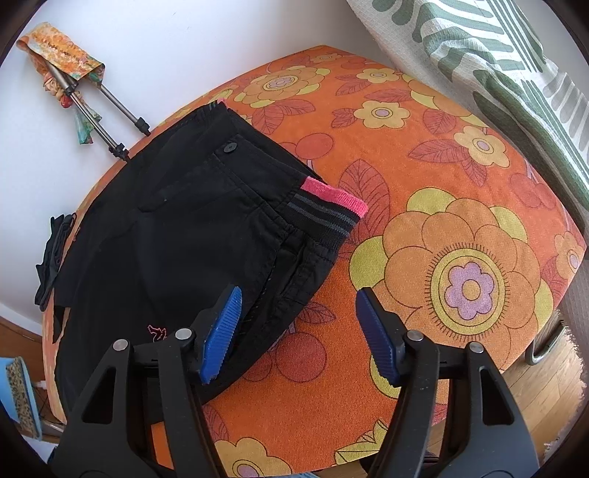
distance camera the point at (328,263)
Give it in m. Around 0.141m.
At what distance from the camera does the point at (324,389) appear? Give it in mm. Approximately 119mm.
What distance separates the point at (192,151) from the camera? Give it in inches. 10.4in, roughly.
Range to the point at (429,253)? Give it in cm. The depth is 14.2cm.
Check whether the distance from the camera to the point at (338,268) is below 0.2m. Yes.
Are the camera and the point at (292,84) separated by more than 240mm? Yes.
